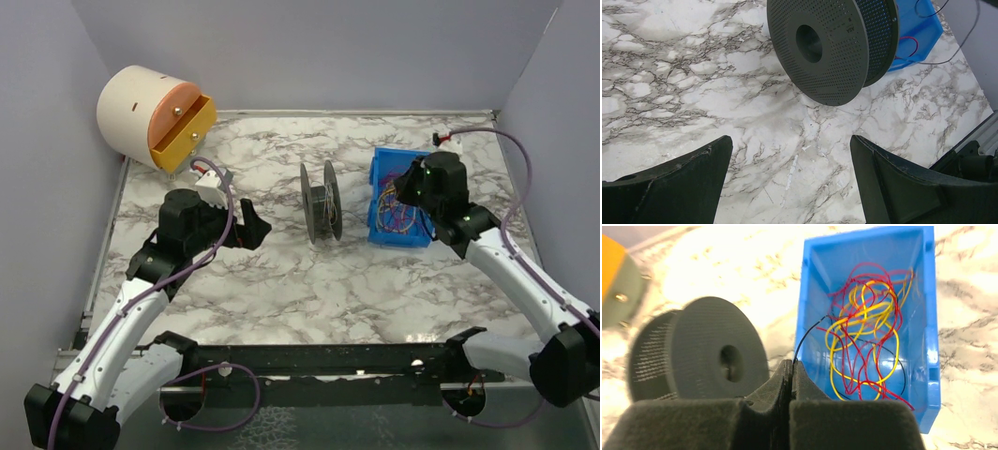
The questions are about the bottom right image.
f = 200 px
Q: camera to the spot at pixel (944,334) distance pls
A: 291 millimetres
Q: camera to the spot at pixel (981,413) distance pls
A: 260 millimetres
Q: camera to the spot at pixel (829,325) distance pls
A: 342 millimetres
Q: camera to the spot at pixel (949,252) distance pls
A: 309 millimetres
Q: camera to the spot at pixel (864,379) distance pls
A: 314 millimetres
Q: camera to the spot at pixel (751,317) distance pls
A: 417 millimetres
